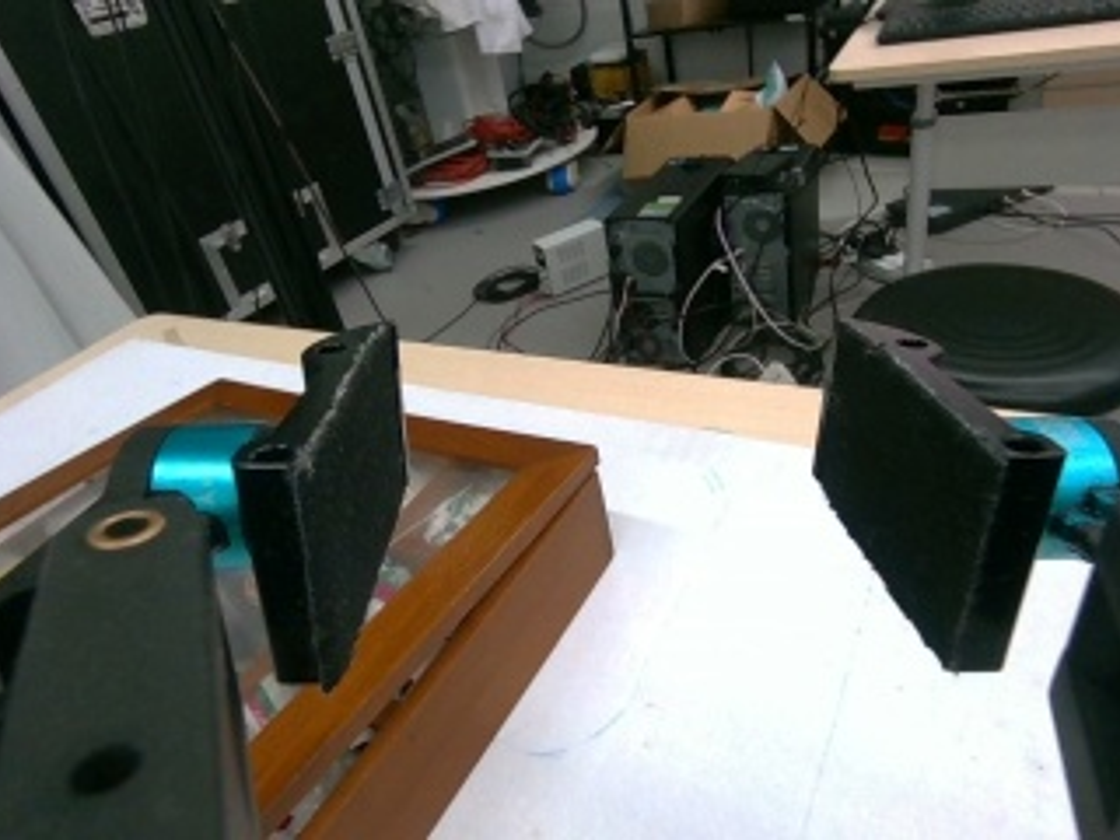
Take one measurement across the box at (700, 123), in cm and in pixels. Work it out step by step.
Physical span ~ 68.7 cm
Edge pixels: (624, 137), (835, 100)
Span in pixels = sqrt((835 - 624)**2 + (137 - 100)**2) = 214 px
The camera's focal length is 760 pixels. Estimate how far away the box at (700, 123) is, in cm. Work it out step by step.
Depth = focal length * physical span / span in pixels = 760 * 68.7 / 214 = 244.0 cm
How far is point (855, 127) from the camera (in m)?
2.564
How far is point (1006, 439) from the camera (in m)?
0.075
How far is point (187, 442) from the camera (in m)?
0.086
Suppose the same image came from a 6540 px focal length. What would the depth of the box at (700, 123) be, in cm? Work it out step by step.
Depth = focal length * physical span / span in pixels = 6540 * 68.7 / 214 = 2099.5 cm
